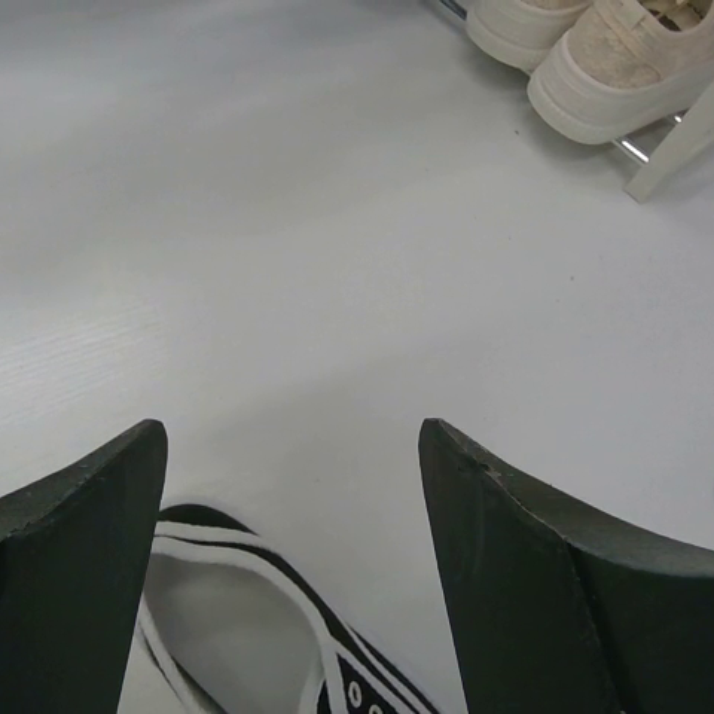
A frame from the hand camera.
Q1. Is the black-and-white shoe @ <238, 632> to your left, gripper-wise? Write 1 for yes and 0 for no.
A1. 1

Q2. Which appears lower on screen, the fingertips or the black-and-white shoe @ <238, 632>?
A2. the black-and-white shoe @ <238, 632>

